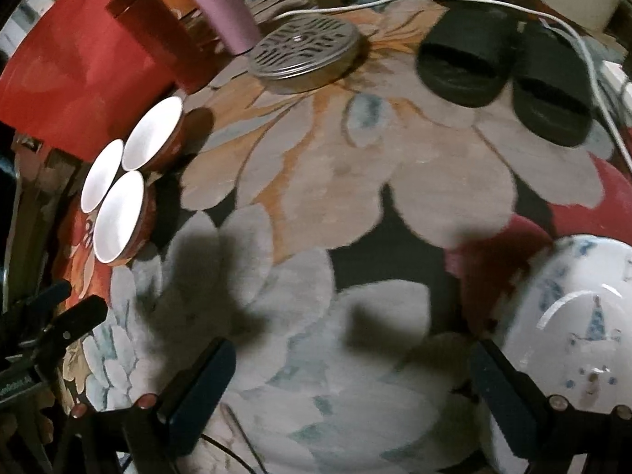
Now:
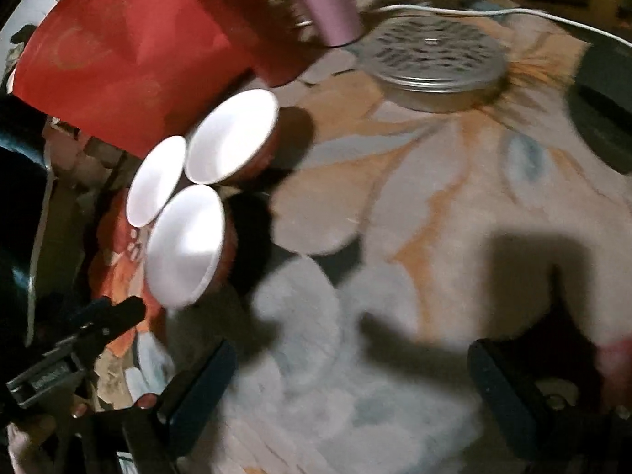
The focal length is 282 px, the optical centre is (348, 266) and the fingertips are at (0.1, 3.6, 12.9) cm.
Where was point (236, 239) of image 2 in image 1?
[156, 208]
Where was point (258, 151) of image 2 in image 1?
[168, 141]
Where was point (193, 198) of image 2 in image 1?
[126, 182]
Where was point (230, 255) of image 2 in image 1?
[151, 220]
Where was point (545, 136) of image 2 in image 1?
[388, 91]
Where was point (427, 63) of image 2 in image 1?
[289, 56]
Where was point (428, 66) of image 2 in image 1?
[289, 58]
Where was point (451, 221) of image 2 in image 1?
[298, 167]
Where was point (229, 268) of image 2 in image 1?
[150, 229]
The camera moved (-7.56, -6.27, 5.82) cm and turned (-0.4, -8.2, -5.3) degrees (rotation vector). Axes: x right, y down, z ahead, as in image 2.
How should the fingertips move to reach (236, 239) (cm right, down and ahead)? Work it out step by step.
Match in image 1: (156, 208)
Lens distortion: too large to triangulate
Depth by eye ≈ 22.5 cm
Right of the camera ≈ -9.5 cm
Down from the camera ≈ -2.3 cm
From the fingertips = (right, down, depth) - fingertips = (-9.5, -2.3, 22.5) - (0.1, 3.6, 12.9) = (-9.6, -5.9, 9.6) cm
Would closing now pinch that exact spot? no
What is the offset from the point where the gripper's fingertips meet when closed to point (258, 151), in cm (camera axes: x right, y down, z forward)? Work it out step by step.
Match in image 1: (168, 141)
Lens distortion: too large to triangulate
Depth by eye ≈ 20.6 cm
Right of the camera ≈ -7.2 cm
Down from the camera ≈ -9.3 cm
From the fingertips = (right, down, depth) - fingertips = (-7.2, -9.3, 20.6) - (0.1, 3.6, 12.9) = (-7.3, -12.9, 7.7) cm
Would closing now pinch that exact spot? no
